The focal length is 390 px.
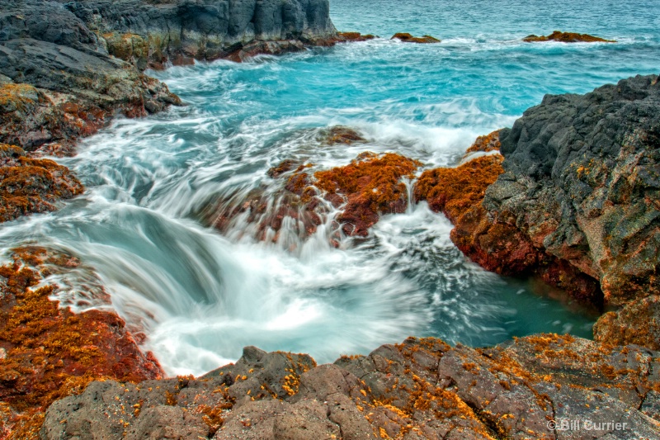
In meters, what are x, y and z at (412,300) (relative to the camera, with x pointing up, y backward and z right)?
(-1.61, -7.88, 1.65)

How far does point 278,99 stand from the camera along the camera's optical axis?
21.8 metres

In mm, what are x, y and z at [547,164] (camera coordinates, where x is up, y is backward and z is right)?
(1124, -7980, 4420)

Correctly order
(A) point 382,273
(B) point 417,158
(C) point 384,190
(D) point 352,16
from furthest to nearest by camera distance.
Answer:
(D) point 352,16 → (B) point 417,158 → (C) point 384,190 → (A) point 382,273

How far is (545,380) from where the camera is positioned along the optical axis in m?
4.46

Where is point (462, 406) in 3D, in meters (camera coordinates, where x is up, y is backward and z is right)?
(-1.84, -3.88, 1.31)

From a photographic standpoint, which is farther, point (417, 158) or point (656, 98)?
point (417, 158)

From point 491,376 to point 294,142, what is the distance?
1179cm

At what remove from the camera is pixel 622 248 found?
18.9ft

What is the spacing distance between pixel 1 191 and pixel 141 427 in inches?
325

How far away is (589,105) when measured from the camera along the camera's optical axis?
7.86m

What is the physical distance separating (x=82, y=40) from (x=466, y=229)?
59.6 feet

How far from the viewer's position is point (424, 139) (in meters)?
14.7

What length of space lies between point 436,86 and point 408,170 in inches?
590

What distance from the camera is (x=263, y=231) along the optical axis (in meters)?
9.58

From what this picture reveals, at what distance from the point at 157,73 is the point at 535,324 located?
2433 cm

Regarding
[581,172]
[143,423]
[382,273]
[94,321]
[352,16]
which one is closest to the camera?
[143,423]

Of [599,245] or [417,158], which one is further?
[417,158]

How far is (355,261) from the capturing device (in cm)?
895

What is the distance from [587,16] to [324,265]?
61118mm

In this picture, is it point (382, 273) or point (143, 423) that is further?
point (382, 273)

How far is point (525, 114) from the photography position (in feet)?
31.1

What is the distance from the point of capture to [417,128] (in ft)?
52.9
